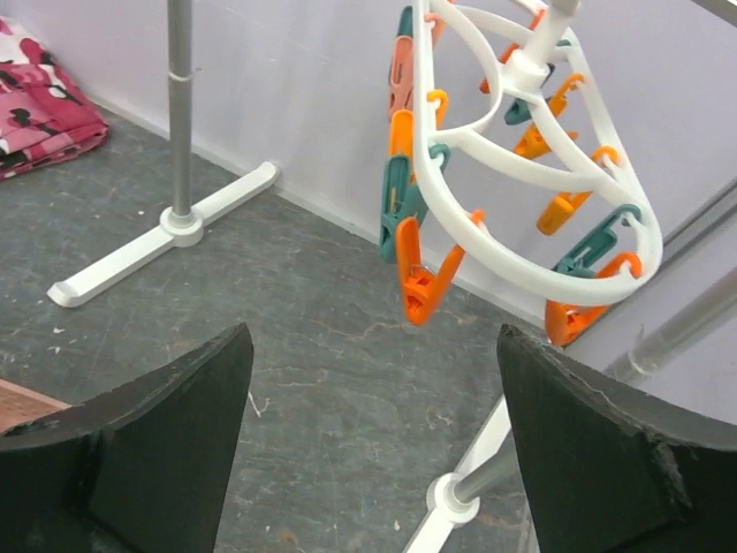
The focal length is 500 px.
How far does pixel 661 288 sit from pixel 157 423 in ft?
2.28

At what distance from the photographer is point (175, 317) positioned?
0.64 metres

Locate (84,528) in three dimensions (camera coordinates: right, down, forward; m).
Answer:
(-0.037, 0.033, 0.066)

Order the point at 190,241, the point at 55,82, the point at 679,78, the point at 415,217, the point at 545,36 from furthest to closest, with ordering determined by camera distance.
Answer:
1. the point at 55,82
2. the point at 190,241
3. the point at 679,78
4. the point at 545,36
5. the point at 415,217

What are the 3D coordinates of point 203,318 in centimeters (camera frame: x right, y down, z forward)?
(-21.3, 5.4, 64.5)

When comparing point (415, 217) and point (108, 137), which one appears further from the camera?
point (108, 137)

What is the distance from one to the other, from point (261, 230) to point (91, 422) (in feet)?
2.27

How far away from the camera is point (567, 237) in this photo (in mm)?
700

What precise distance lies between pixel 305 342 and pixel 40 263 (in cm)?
34.6

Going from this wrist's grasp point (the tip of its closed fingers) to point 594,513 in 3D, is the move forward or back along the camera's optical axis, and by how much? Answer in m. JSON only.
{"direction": "back", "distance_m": 0.068}

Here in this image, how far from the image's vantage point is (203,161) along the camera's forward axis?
0.80 m

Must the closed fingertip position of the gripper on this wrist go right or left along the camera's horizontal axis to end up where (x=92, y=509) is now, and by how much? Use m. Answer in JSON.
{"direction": "left", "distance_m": 0.039}

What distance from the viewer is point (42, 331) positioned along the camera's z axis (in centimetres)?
58.0

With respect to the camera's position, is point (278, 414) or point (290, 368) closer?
point (278, 414)

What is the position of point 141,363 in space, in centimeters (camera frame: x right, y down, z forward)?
(-26.8, 10.3, 59.0)

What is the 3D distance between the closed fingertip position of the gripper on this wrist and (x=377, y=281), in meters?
0.61

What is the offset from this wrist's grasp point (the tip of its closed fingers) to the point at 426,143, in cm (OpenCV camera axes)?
(2.5, -7.8, 7.7)

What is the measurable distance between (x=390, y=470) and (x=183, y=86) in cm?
48.9

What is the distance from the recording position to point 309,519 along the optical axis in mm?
541

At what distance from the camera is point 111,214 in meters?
0.70

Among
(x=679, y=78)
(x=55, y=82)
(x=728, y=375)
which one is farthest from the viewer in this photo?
(x=55, y=82)

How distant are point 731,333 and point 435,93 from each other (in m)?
0.43

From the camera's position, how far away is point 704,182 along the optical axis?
57.7 centimetres

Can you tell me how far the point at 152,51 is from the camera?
0.74 metres

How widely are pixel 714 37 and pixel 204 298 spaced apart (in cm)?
64.4

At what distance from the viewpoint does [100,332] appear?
0.60m
